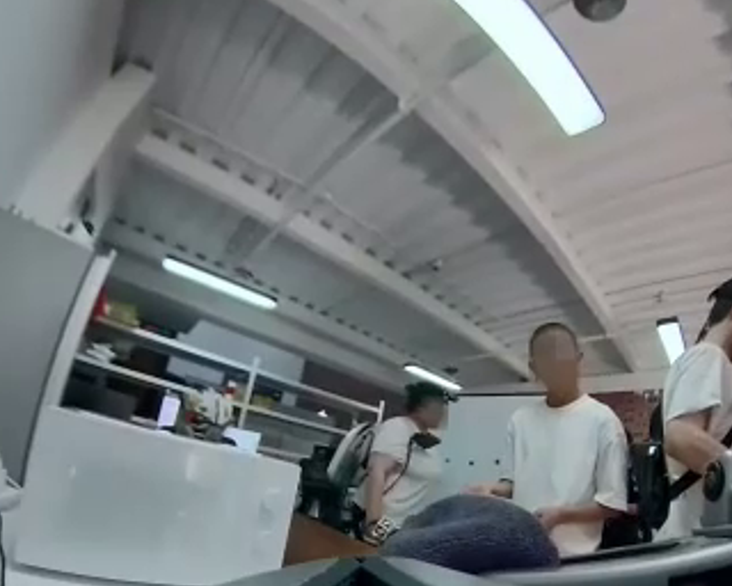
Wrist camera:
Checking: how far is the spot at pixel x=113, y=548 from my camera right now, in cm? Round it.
~36cm.
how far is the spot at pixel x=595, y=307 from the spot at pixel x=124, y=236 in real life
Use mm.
~4798mm.
